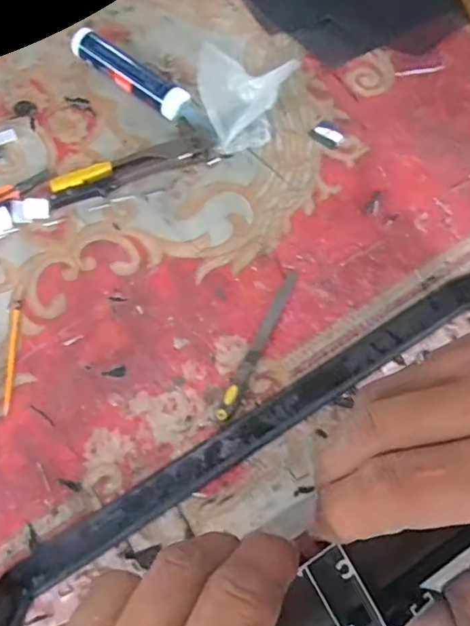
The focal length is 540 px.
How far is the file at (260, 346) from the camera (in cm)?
67.7
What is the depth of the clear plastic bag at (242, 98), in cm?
77.9
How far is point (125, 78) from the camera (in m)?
0.83
